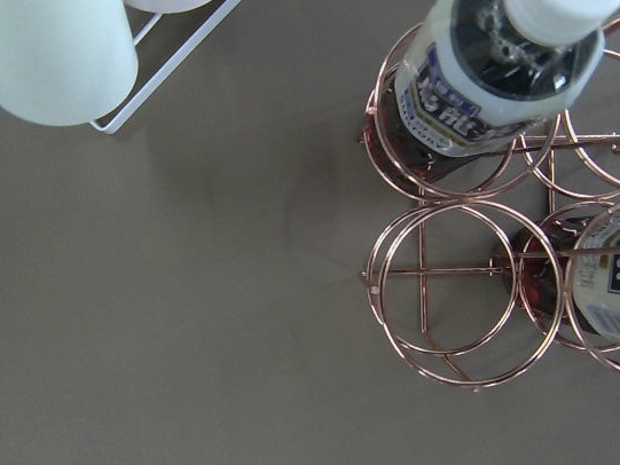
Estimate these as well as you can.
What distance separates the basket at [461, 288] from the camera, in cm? Maybe 36.8 centimetres.
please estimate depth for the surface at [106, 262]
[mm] 360 millimetres from the camera.
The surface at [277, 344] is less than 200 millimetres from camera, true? no
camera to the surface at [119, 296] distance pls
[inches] The camera is 14.2 inches from the surface at [119, 296].
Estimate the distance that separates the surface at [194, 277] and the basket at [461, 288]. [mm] roughly 183 millimetres
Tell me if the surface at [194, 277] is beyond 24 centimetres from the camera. yes
